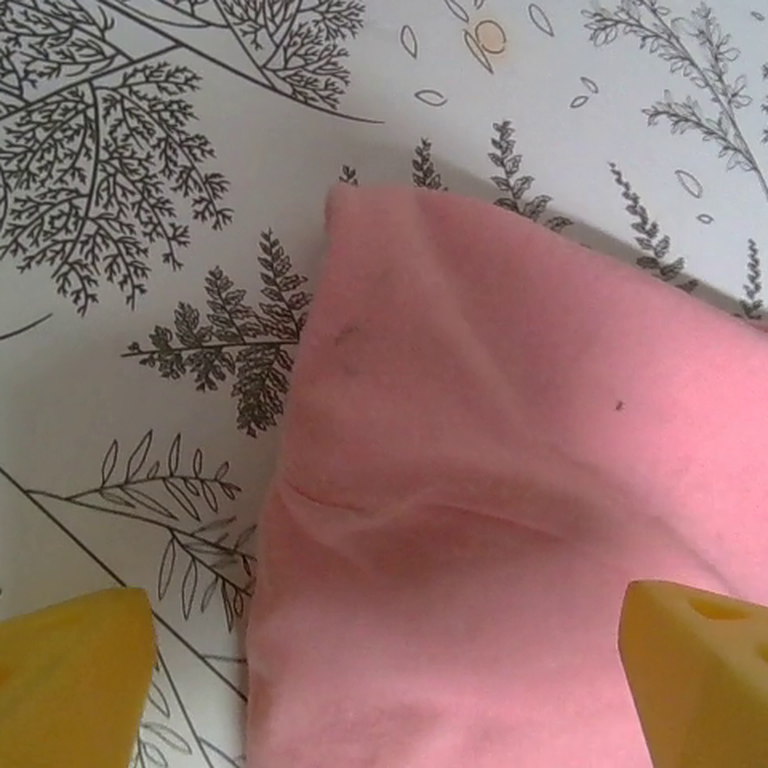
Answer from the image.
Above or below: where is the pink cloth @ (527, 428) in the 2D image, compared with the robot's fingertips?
Above.
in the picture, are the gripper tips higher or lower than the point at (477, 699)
Higher.
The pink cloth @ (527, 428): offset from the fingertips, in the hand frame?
0.026 meters right, then 0.014 meters up, then 0.032 meters forward.
